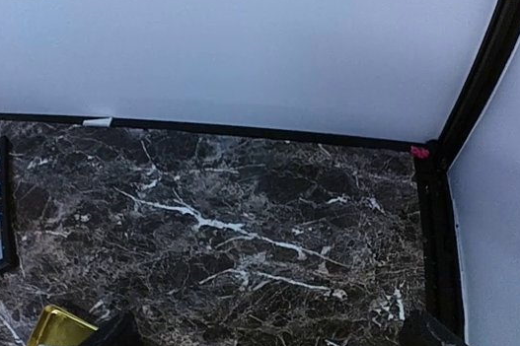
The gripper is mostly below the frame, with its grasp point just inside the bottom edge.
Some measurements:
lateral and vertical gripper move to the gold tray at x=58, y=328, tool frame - 26 centimetres to the left / 23 centimetres down.
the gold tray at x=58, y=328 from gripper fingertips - 37 centimetres.
